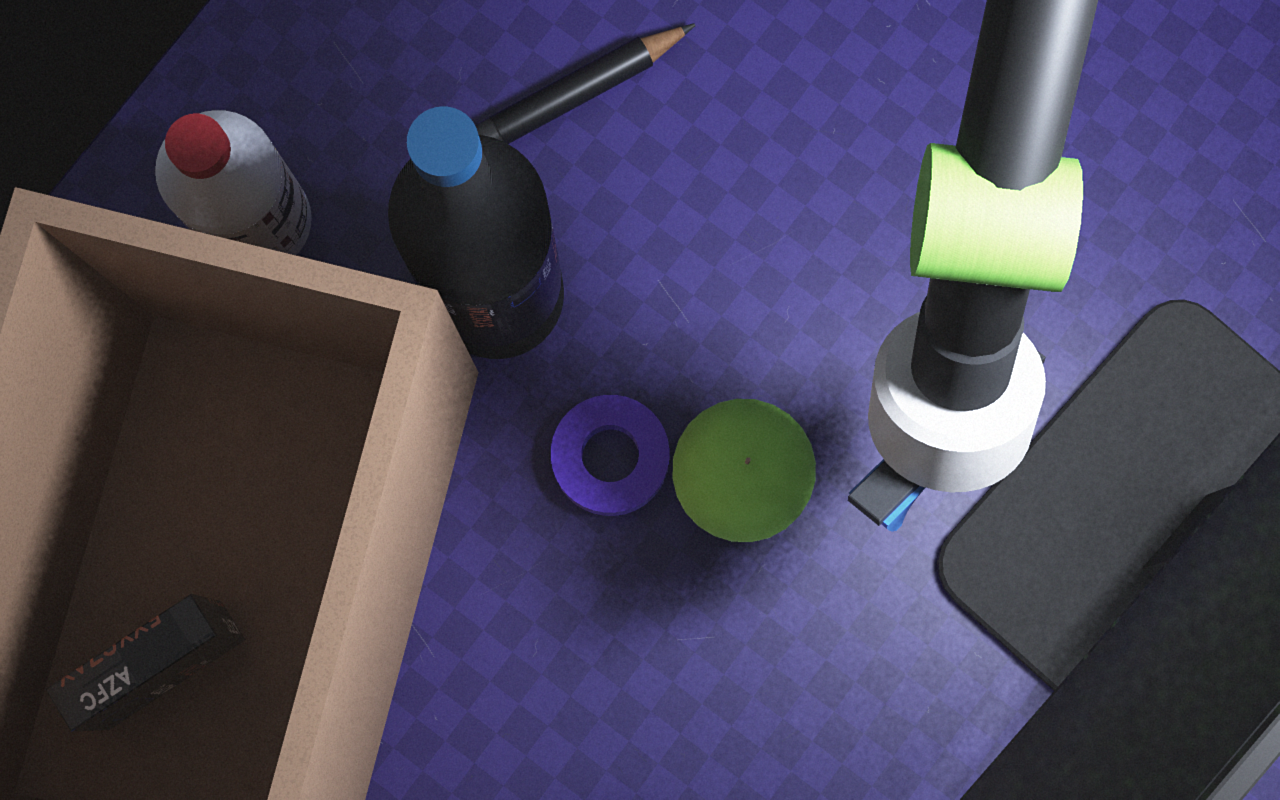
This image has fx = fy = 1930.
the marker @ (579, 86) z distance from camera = 1098 millimeters
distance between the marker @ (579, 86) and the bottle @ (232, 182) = 221 millimeters
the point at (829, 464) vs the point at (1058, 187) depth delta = 368 millimeters
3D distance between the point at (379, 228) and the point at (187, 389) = 142 millimeters
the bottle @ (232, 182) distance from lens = 977 millimeters
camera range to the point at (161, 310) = 1063 millimeters
